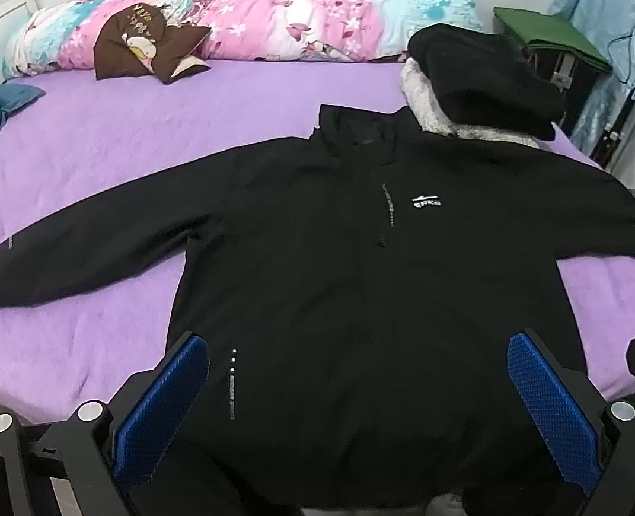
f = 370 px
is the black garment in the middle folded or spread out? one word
Spread
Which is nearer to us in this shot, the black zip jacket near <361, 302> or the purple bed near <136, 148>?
the black zip jacket
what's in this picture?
A black jacket with a small white chest logo lies spread on a purple bed, with patterned bedding behind it and two blue-padded gripper fingers in front.
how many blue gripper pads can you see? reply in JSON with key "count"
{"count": 2}
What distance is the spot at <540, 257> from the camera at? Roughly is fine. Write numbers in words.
forty-nine centimetres
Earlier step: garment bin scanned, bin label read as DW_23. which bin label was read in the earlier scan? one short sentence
The bin label was read as DW_23.
